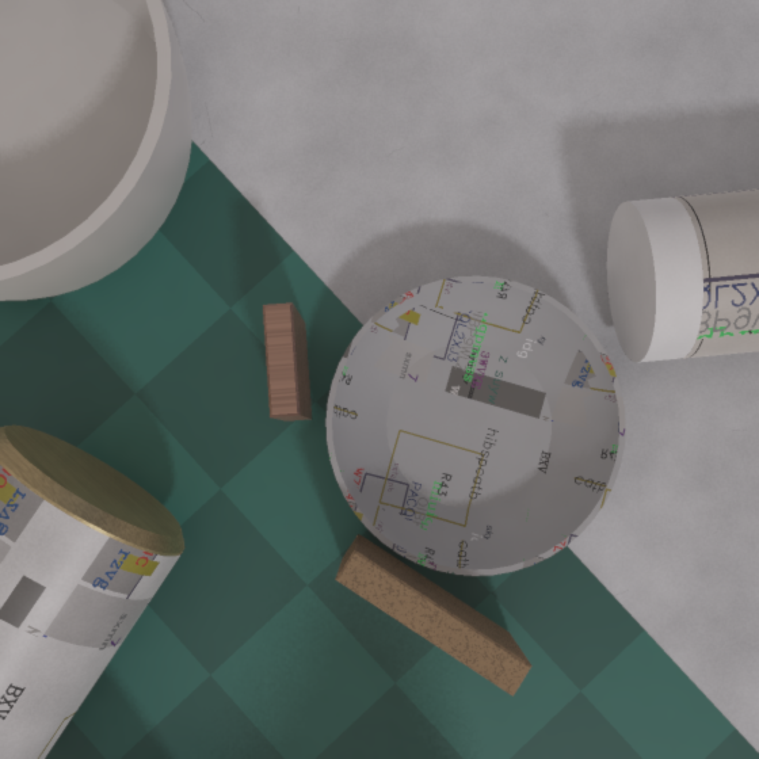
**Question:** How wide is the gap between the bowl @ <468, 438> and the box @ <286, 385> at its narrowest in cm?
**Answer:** 0.7 centimeters

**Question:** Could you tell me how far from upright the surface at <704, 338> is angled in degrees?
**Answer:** 34 degrees

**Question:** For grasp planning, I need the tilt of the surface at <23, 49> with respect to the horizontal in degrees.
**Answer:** 0 degrees

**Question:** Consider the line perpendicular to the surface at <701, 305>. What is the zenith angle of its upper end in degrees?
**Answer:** 29 degrees

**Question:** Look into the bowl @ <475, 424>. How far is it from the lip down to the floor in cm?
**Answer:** 2.3 centimeters

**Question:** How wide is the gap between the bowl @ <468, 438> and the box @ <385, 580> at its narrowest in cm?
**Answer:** 0.4 centimeters

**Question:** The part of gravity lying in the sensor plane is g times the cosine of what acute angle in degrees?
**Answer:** 86 degrees

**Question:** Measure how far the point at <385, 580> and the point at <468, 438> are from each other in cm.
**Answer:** 7.1 centimeters

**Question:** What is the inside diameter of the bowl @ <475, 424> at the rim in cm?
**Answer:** 9.9 centimeters

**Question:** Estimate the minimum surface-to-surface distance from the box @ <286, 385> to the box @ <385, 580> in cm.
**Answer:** 4.6 centimeters

